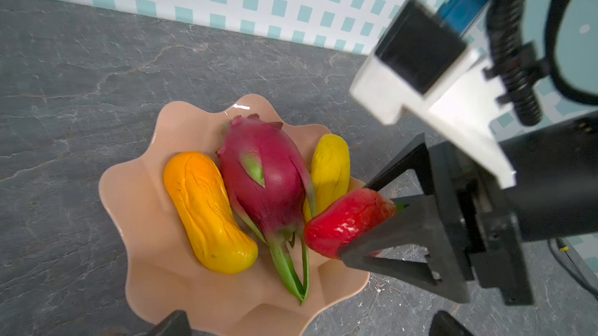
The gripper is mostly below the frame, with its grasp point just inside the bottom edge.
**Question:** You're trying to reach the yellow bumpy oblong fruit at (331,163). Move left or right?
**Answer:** right

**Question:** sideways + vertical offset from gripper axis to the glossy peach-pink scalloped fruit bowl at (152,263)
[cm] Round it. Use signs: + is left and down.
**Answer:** (+12, +5)

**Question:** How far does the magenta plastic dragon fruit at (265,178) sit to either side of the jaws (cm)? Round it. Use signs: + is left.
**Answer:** +4

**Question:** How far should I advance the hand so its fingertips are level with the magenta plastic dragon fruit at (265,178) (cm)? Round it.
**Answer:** 15

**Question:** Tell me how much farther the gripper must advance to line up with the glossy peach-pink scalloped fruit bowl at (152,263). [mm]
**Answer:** 87

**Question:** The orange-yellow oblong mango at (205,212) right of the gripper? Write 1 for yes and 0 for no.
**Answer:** 0

